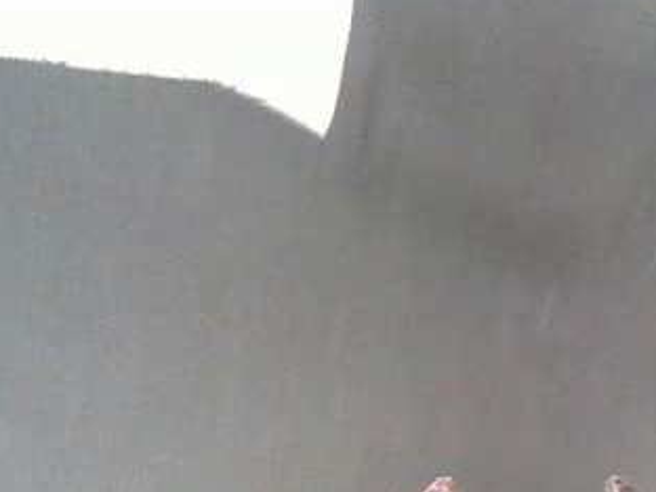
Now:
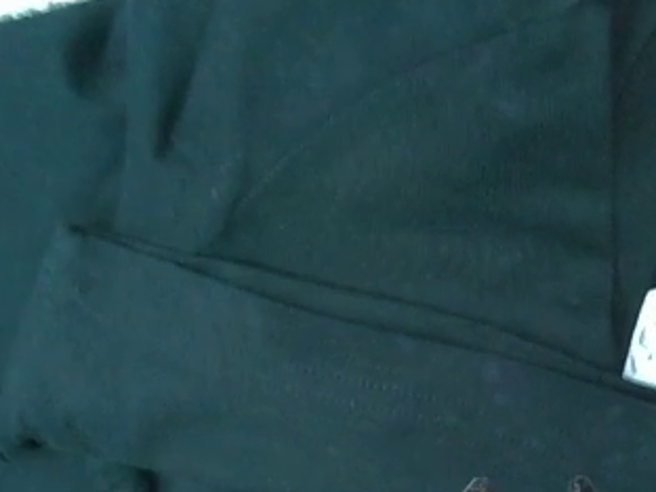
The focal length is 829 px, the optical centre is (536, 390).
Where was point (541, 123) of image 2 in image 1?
out of view
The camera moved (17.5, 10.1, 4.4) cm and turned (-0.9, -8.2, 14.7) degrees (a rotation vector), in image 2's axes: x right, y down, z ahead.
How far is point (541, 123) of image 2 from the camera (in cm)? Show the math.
Match in image 1: out of view, so can't triangulate
Depth ≈ 17.3 cm
